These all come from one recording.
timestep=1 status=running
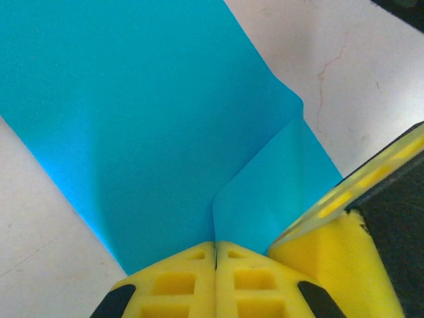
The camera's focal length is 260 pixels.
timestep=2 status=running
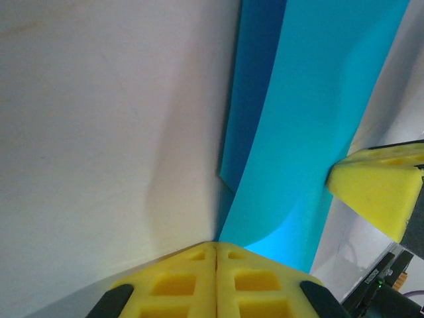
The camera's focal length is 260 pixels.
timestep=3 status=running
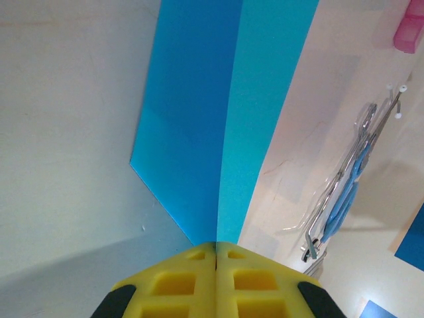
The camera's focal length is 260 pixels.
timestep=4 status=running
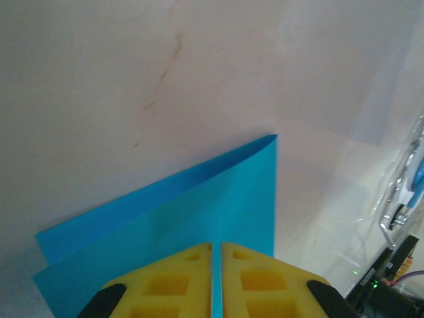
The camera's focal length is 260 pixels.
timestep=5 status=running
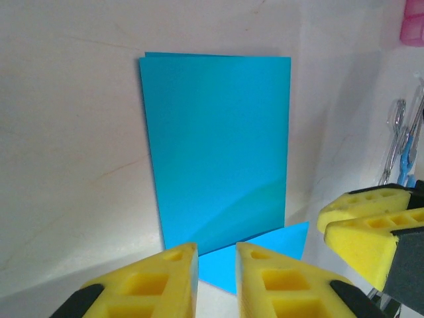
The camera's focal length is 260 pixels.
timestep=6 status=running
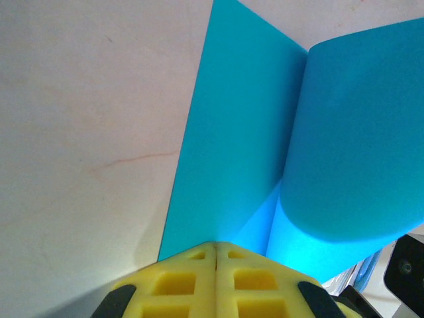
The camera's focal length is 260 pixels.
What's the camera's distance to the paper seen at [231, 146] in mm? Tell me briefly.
80 mm, roughly.
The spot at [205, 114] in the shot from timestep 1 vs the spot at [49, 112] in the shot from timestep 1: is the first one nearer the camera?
no
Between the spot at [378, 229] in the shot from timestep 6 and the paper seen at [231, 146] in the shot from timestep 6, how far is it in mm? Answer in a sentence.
It comes to 48 mm.
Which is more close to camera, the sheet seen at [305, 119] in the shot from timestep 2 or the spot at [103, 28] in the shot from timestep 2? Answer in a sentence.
The nearer one is the spot at [103, 28] in the shot from timestep 2.
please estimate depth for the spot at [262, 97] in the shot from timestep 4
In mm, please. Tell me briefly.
Estimated at 106 mm.
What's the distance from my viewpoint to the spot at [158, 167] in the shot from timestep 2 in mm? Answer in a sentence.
The camera is 66 mm from the spot at [158, 167] in the shot from timestep 2.
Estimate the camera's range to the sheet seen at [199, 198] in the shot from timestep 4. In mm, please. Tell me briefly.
Approximately 100 mm.
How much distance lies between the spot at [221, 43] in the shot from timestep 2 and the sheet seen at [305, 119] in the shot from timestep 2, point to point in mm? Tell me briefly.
About 51 mm, straight-line.
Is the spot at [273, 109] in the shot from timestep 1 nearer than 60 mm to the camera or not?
no
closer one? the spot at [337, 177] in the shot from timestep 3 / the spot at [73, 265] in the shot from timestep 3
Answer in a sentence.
The spot at [73, 265] in the shot from timestep 3 is closest.
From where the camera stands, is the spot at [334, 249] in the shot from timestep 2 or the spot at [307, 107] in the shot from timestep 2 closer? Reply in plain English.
Looks like the spot at [307, 107] in the shot from timestep 2.
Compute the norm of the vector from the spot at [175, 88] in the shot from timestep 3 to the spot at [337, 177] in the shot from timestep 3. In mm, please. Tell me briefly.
Straight line: 350 mm.
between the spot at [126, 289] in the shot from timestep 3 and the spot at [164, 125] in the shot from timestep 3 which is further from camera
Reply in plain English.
Looks like the spot at [164, 125] in the shot from timestep 3.
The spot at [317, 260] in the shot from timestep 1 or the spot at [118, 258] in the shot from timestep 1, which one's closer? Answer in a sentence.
The spot at [317, 260] in the shot from timestep 1 is closest.
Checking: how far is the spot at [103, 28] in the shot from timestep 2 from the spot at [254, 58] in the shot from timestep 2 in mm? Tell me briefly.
Somewhere around 37 mm.
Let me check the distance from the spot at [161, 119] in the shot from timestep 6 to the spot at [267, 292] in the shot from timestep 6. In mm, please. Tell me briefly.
47 mm
